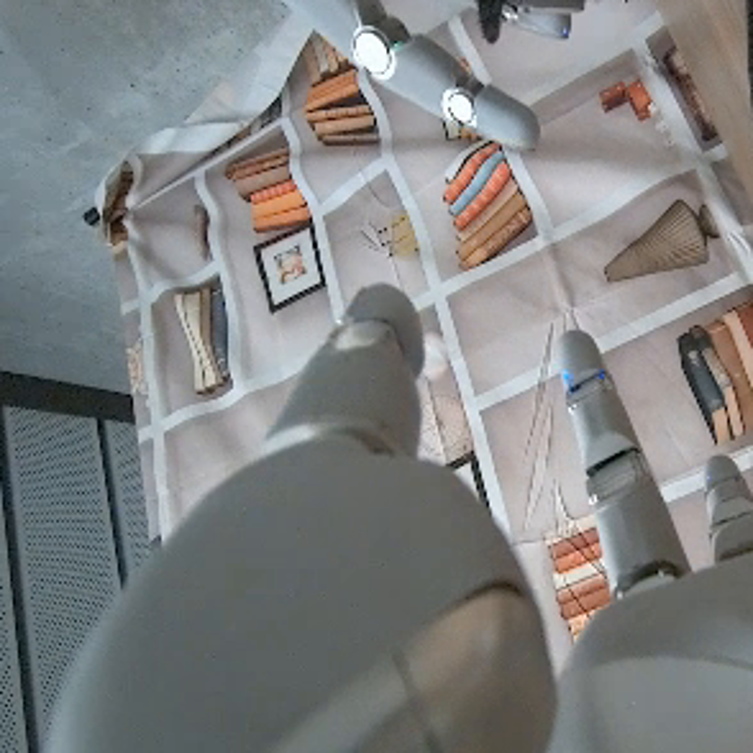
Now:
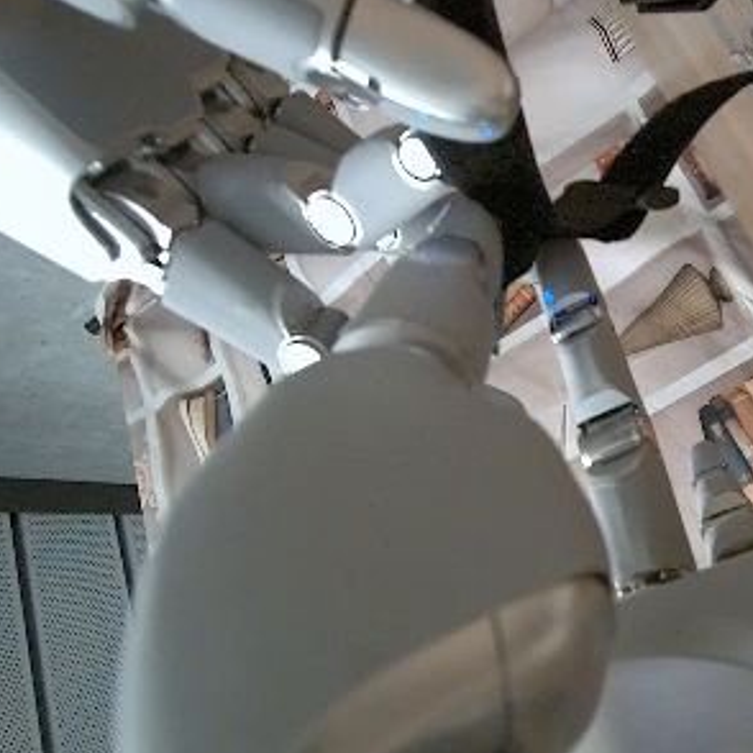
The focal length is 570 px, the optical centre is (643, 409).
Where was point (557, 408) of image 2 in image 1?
[544, 326]
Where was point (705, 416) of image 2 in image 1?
[684, 344]
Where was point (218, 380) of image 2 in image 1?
[215, 278]
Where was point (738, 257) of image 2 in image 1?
[728, 196]
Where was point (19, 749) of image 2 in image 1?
out of view
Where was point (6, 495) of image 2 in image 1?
out of view
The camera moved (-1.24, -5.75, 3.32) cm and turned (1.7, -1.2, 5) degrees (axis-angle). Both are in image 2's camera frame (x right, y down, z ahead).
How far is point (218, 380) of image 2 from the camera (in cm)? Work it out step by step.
Match in image 1: (215, 278)
Lens distortion: small, but non-square pixels can throw off triangulation
Estimated depth: about 80.3 cm
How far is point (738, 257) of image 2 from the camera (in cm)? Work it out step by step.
Match in image 1: (728, 196)
Lens distortion: small, but non-square pixels can throw off triangulation
Estimated depth: about 60.9 cm
